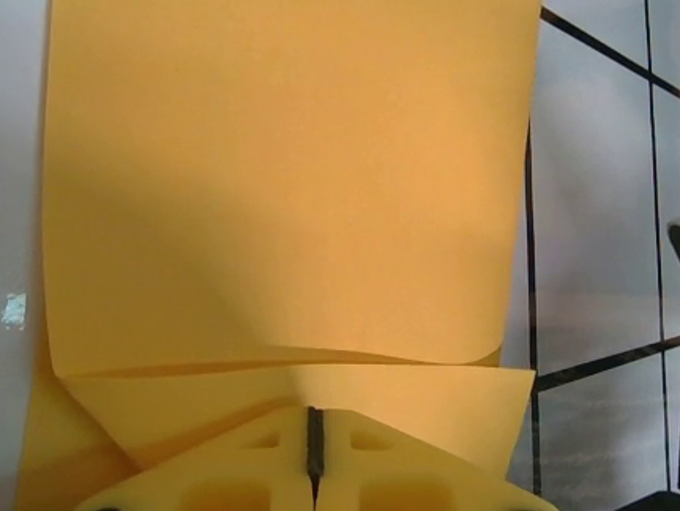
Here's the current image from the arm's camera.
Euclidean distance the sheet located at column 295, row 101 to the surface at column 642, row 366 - 17cm.
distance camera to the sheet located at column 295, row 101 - 10cm.
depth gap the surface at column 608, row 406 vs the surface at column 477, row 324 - 6cm.
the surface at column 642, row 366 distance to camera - 22cm.
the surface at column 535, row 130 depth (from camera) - 17cm.
